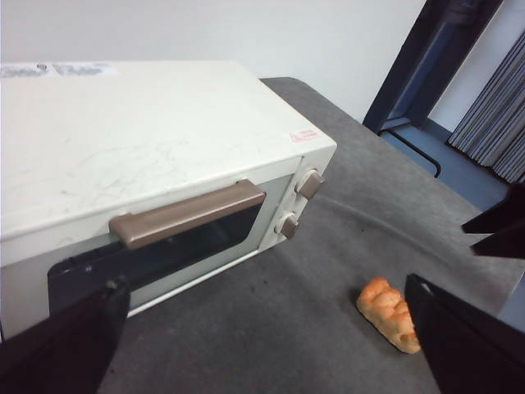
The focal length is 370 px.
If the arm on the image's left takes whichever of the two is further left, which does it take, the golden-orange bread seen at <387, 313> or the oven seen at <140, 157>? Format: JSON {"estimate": "the oven"}
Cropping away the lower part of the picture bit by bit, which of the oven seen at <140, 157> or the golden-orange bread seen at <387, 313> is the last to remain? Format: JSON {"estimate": "the oven"}
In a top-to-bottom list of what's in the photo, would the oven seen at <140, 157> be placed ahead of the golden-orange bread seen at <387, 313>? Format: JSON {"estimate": "yes"}
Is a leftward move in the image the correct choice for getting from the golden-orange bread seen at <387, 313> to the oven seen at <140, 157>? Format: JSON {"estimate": "yes"}
